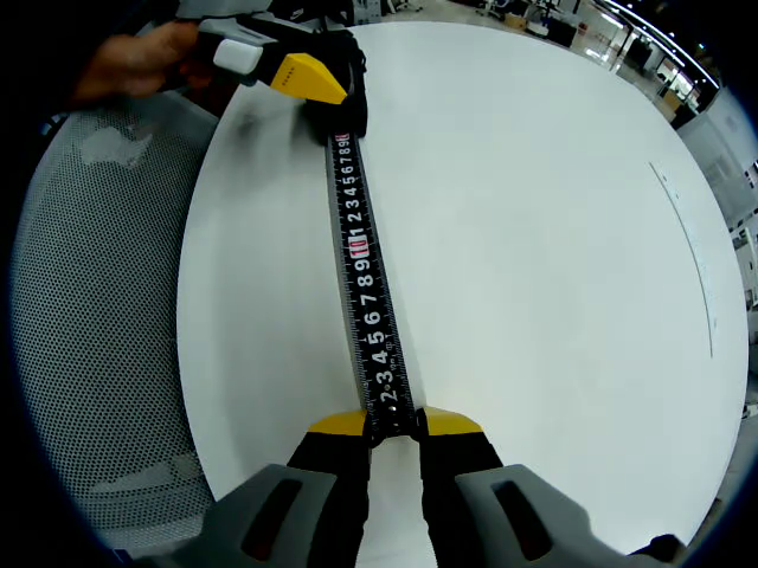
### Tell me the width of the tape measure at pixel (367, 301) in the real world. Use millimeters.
Roughly 25 mm.

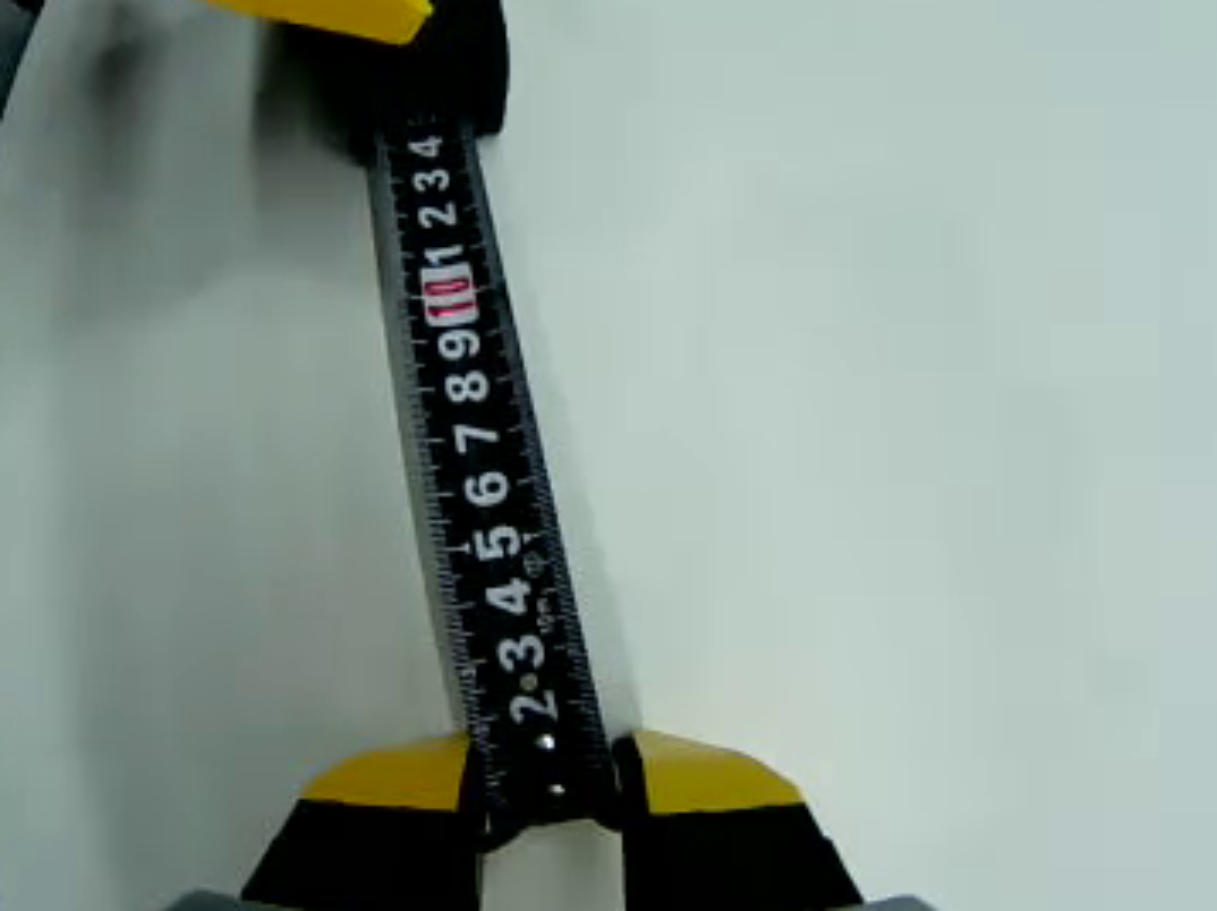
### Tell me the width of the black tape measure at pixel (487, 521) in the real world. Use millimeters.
Roughly 23 mm.

